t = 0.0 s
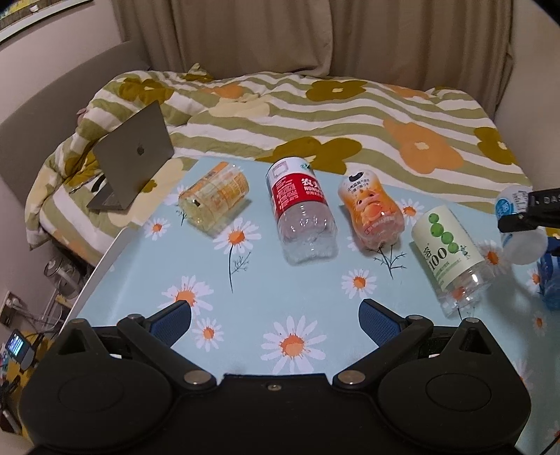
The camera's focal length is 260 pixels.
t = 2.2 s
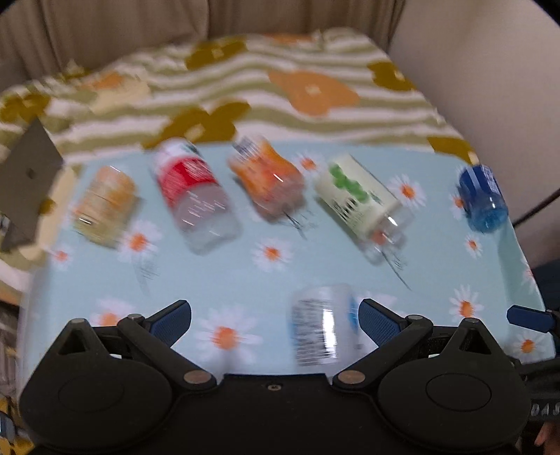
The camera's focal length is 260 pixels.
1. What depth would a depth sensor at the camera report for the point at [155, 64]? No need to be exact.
~811 mm.
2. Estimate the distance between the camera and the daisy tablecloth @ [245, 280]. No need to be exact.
~266 mm.
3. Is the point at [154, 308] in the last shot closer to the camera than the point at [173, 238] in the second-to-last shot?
Yes.
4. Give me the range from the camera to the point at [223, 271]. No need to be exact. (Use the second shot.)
~269 mm.
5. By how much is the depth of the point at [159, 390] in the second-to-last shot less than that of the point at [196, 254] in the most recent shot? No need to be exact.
224 mm.
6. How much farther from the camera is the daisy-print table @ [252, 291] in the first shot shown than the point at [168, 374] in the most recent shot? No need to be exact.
224 mm.
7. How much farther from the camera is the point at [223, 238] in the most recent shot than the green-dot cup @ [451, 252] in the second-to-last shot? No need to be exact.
62 mm.
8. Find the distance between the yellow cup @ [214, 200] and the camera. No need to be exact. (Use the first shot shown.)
~307 mm.
